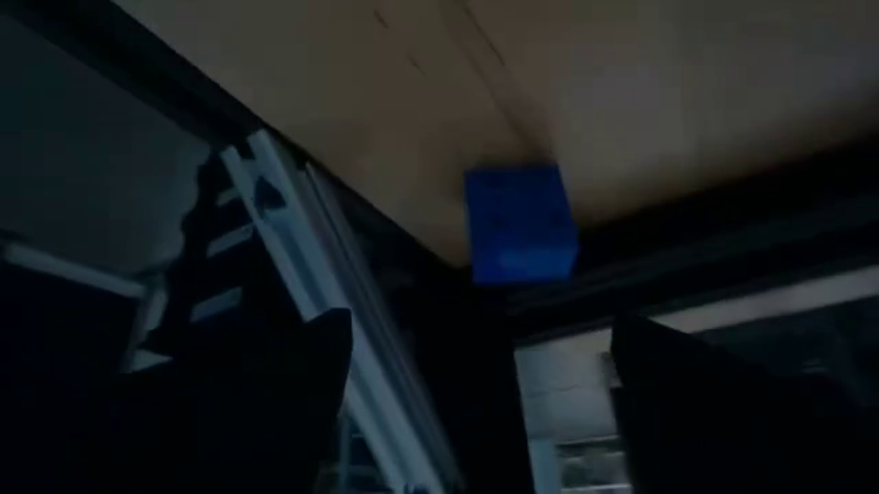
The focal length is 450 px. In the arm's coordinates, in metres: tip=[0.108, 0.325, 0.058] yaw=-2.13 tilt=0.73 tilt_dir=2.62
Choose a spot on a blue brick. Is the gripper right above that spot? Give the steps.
Blue brick: pixel (523, 227)
Where the gripper would land: (473, 152)
Gap right in the picture: about 0.014 m
Gap up in the picture: about -0.009 m
Picture right, in the arm's axes = (cos(yaw), sin(yaw)) = (cos(-2.13), sin(-2.13)) = (-0.531, -0.848)
Picture up, in the arm's axes = (-sin(yaw), cos(yaw)) = (0.848, -0.531)
Move = gap right * picture right + gap up * picture up = 0.014 * (-0.531, -0.848) + (-0.009) * (0.848, -0.531) = (-0.015, -0.007) m
Goal = tip + move = (0.108, 0.325) + (-0.015, -0.007) = (0.093, 0.318) m
Length of the move = sqrt((-0.015)^2 + (-0.007)^2) = 0.017 m
Lined up (within 0.02 m)? 0.017 < 0.02, so yes
